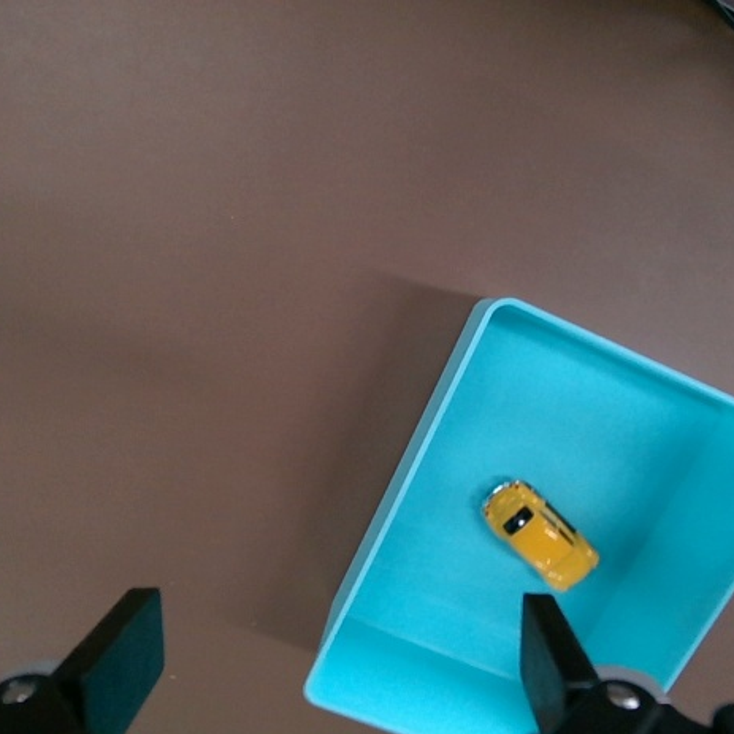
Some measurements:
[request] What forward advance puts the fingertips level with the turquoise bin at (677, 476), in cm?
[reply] Close to 32.6 centimeters.
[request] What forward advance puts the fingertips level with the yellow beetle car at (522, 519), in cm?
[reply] Close to 30.5 centimeters.
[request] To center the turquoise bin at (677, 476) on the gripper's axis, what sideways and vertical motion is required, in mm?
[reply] The sideways and vertical offset from the gripper's axis to the turquoise bin at (677, 476) is 250 millimeters to the right and 54 millimeters down.
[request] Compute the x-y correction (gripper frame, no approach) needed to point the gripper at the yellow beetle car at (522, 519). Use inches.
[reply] Go 4.7 inches to the right and 3.2 inches down.
